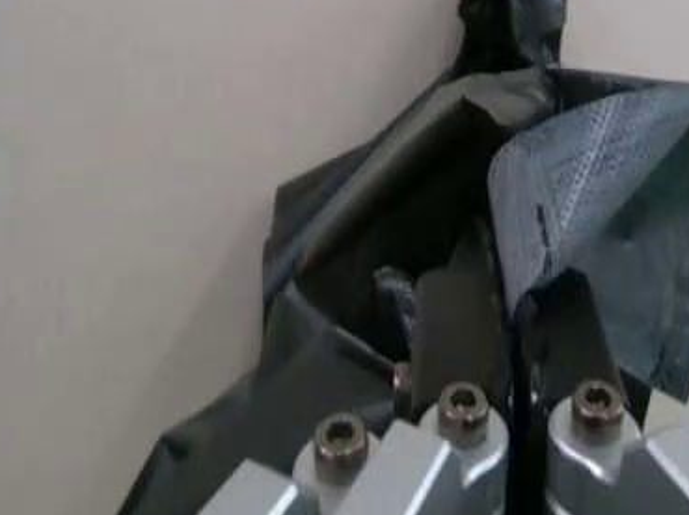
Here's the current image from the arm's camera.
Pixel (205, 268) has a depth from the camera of 36.9 centimetres.
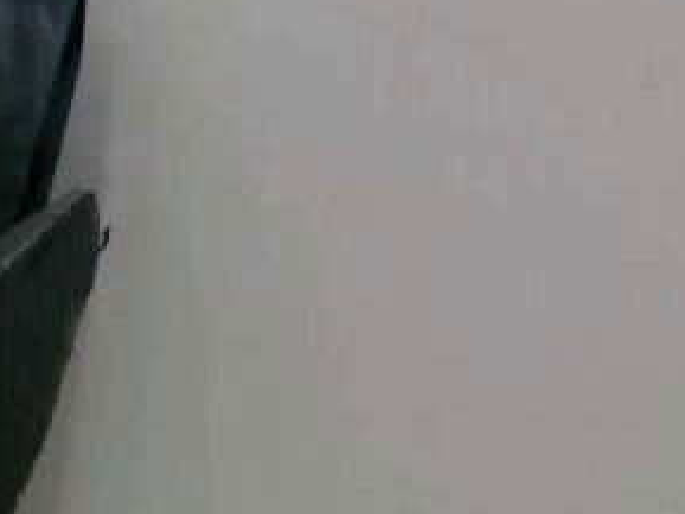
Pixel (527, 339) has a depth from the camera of 39.9 centimetres.
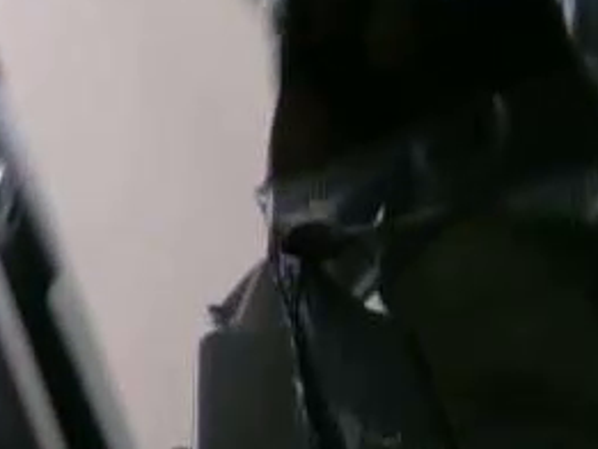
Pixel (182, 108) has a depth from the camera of 55.3 centimetres.
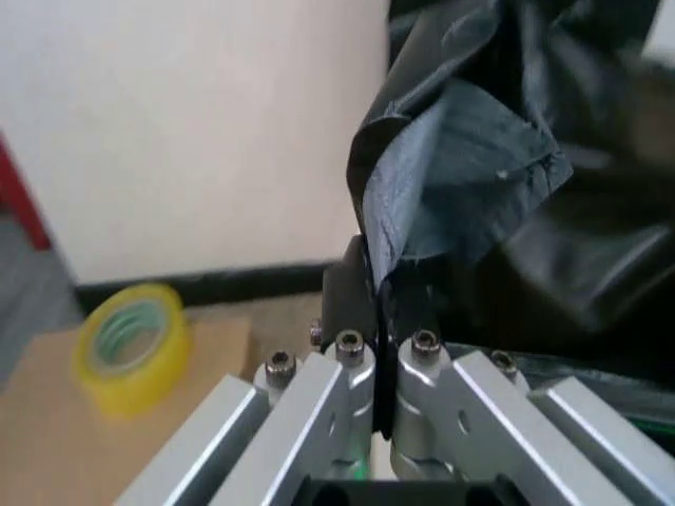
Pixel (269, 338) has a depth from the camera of 51.2 centimetres.
